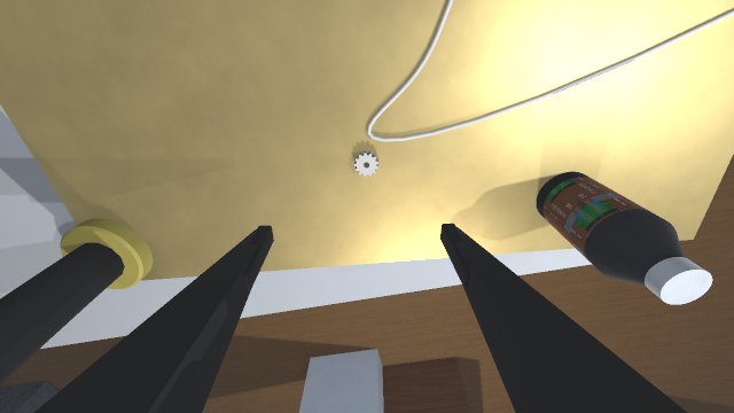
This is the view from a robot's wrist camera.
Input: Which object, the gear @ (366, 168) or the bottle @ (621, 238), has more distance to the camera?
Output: gear
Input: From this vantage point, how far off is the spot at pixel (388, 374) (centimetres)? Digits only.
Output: 159.3
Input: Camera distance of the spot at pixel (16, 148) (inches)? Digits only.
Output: 11.9
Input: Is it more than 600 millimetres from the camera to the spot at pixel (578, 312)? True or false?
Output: True.
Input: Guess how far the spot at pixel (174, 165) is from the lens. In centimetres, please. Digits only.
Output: 30.6
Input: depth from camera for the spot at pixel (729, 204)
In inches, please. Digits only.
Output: 45.7
